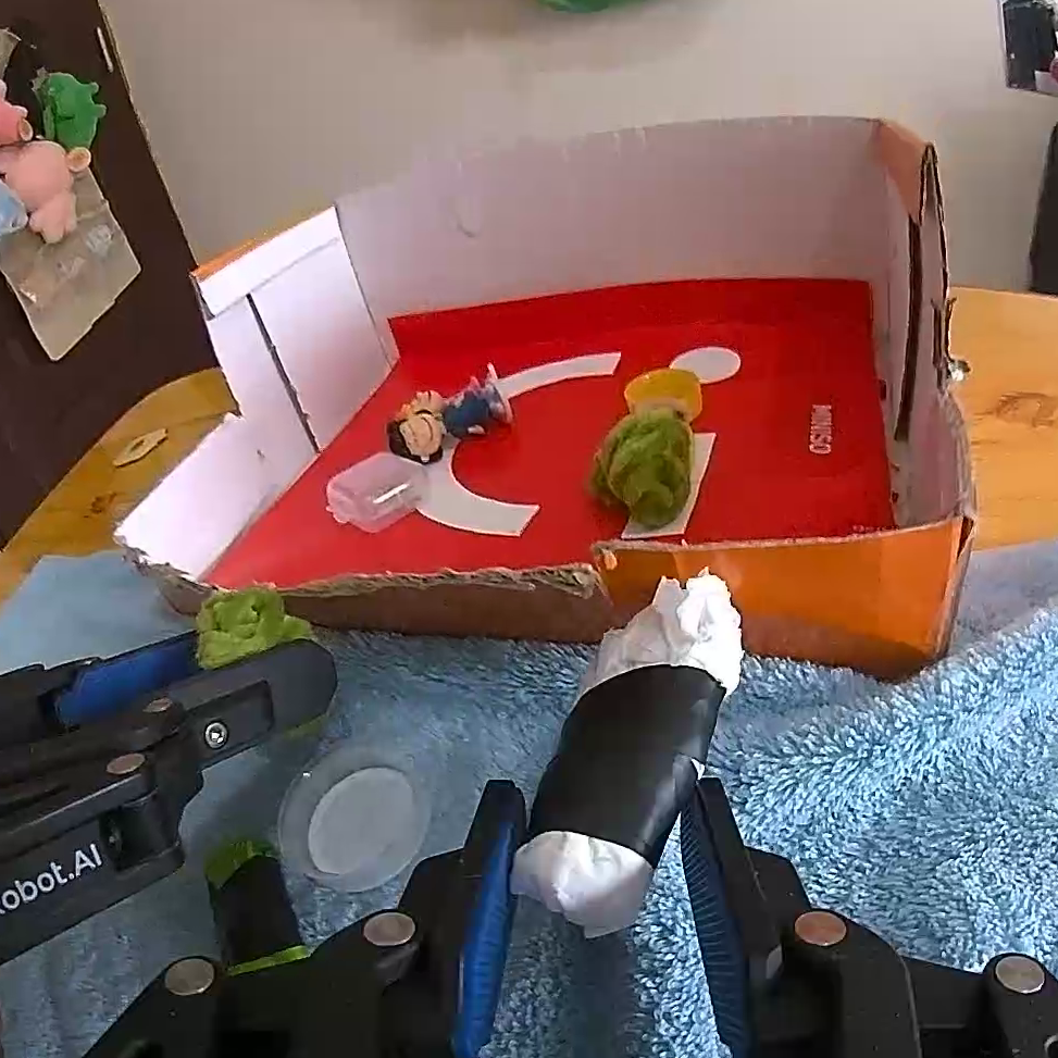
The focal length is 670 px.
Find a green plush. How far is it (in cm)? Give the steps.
Position in the image: (643, 467)
Endpoints: (622, 505), (683, 417)
Size in pixels = sqrt((683 - 622)^2 + (505 - 417)^2) = 107 px
Actual size: about 3.4 cm
Depth = focal length * actual size / size in pixels = 670 * 3.4 / 107 = 21.3 cm
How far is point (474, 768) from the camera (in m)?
0.166
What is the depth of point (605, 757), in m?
0.108
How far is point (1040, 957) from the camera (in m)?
0.102
